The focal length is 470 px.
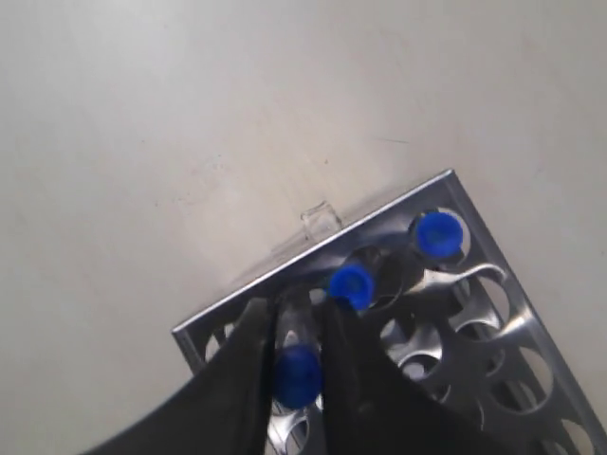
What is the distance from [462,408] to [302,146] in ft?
0.47

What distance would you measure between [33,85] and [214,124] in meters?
0.10

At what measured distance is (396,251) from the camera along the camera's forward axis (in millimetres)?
157

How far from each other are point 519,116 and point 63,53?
0.795 ft

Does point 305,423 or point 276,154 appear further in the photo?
point 276,154

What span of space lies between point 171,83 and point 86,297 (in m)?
0.12

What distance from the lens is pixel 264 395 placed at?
3.45 inches

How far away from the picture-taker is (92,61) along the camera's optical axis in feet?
0.82

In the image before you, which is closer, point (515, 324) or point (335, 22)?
point (515, 324)

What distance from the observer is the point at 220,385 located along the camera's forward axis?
77mm

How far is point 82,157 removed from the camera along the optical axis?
24.6 centimetres

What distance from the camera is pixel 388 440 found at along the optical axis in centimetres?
6.2

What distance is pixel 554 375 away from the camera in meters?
0.15

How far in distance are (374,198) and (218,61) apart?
4.31 inches

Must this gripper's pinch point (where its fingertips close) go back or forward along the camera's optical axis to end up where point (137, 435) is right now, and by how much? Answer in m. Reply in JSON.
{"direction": "back", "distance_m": 0.058}

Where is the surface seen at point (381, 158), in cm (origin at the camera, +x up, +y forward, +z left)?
(2.6, 24.5, -4.2)

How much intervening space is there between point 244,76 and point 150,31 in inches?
2.17

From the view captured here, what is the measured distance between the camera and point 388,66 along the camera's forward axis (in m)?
0.25

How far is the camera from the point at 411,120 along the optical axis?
24.6 cm

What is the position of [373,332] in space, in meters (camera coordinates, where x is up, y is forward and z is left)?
(-0.042, 0.157, -0.024)

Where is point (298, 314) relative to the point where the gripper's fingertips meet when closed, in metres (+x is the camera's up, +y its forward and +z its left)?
(0.002, 0.012, 0.001)

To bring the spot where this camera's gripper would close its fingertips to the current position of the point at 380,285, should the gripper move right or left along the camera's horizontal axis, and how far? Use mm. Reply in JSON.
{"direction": "right", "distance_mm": 27}

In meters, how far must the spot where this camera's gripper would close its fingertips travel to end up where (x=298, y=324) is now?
0.004

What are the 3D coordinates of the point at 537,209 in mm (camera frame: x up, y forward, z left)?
(-1, 244, -121)

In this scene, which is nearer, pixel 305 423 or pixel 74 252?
pixel 305 423
